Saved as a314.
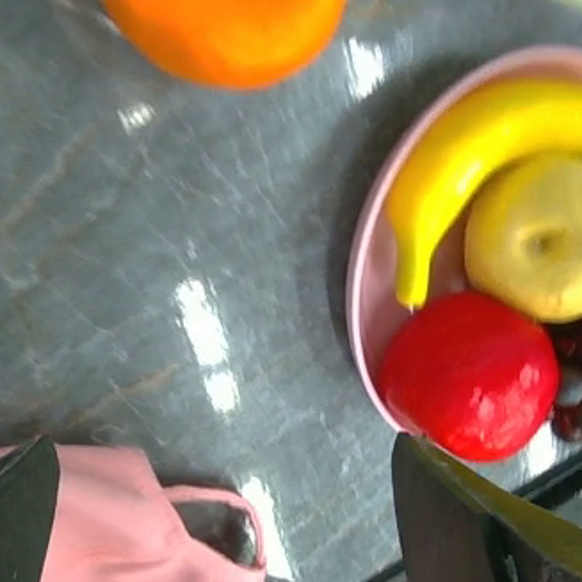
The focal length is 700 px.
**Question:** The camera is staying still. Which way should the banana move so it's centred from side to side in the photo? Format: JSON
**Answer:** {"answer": "left"}

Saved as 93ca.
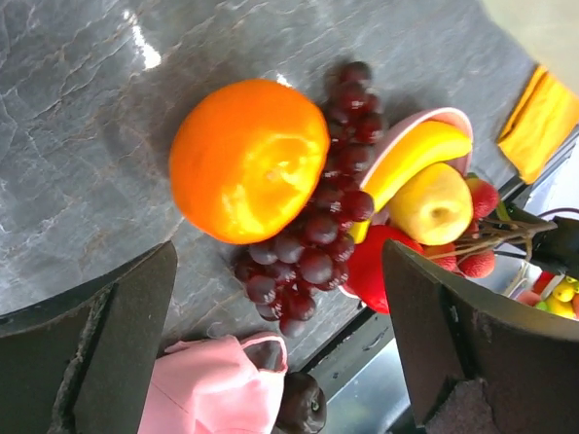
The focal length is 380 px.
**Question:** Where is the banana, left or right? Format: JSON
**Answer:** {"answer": "right"}

